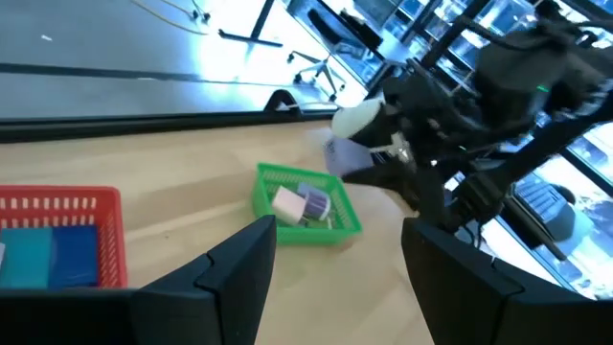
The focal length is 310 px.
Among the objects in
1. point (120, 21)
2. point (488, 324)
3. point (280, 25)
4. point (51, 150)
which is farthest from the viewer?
point (280, 25)

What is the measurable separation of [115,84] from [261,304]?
199.2 centimetres

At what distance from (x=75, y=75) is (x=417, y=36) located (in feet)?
10.20

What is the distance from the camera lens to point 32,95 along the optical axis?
4.537 feet

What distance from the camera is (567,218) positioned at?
89.9cm

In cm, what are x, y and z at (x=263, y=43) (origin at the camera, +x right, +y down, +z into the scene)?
(-45.7, -132.6, 310.6)

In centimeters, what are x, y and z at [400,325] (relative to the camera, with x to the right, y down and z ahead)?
(13.6, 22.2, 45.8)

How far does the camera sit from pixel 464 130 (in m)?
0.32

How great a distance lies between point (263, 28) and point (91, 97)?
2.17 m

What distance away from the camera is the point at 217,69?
7.691 feet

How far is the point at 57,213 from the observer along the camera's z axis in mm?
291

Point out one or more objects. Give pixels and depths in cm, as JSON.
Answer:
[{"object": "basket", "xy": [306, 206], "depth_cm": 44.1}]

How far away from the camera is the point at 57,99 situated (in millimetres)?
1439

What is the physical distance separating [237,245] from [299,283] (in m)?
0.36

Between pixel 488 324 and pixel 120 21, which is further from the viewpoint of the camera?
pixel 120 21

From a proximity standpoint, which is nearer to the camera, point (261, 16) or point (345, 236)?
point (345, 236)

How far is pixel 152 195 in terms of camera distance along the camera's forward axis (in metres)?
0.39

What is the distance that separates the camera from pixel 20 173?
1.063ft
